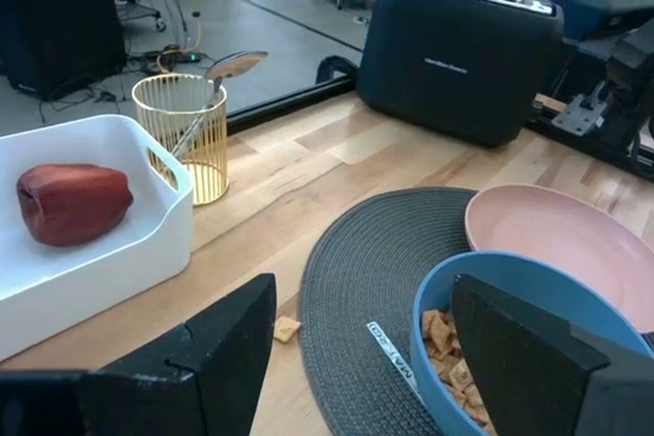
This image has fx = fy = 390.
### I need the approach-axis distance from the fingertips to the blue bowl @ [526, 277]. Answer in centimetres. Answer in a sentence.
The blue bowl @ [526, 277] lies ahead of the gripper tips, along the gripper axis, by 16.1cm.

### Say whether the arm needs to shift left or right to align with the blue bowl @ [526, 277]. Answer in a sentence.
The blue bowl @ [526, 277] is positioned to the gripper's right.

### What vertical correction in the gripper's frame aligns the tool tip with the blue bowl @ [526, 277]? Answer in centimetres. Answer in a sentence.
The up/down move of the end effector in its own frame that lines it up with the blue bowl @ [526, 277] is 8.2cm down.

